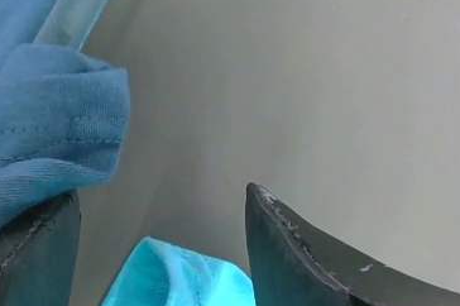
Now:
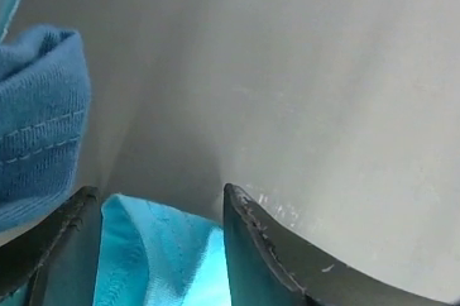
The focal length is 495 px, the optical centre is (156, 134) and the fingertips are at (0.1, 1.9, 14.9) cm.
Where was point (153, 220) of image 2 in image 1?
[175, 256]
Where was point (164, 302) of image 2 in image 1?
out of view
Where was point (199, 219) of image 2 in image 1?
[216, 261]
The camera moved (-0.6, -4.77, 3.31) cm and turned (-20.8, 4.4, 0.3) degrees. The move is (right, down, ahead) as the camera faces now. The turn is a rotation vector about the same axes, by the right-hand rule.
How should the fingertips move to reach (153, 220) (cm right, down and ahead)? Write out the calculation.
Same point in image 1: (175, 256)
Lens distortion: small
Corrected for the turn = (175, 256) rotated by (20.8, -4.4, -0.3) degrees = (137, 74)
Disparity in y = 74 - 220 = -146 px
Pixels from centre = 74 - 134 = -60 px
Depth = (focal length * move down - pixels from centre * move ahead) / disparity = (495 * (-4.77) - (-60) * 3.31) / (-146) = (-2361.15 - (-198.6)) / (-146) = -2162.55 / (-146) = 14.8 cm
Right of the camera = (x - centre x) * depth / focal length = (153 - 156) * 14.8 / 495 = -0.1 cm
Down from the camera = (y - centre y) * depth / focal length = (220 - 134) * 14.8 / 495 = 2.6 cm
Offset = (right, down, depth) - fingertips = (-0.1, 2.6, 14.8) - (0.1, 1.9, 14.9) = (-0.2, 0.7, -0.1) cm
Between the fingers? yes
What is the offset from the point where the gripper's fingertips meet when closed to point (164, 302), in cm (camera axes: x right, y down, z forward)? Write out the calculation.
Same point in image 1: out of view, so can't triangulate
Depth: about 13.5 cm
Right of the camera = (x - centre x) * depth / focal length = (164 - 156) * 13.5 / 495 = 0.2 cm
Down from the camera = (y - centre y) * depth / focal length = (302 - 134) * 13.5 / 495 = 4.6 cm
Offset = (right, down, depth) - fingertips = (0.2, 4.6, 13.5) - (0.1, 1.9, 14.9) = (0.1, 2.7, -1.4) cm
Between the fingers? maybe
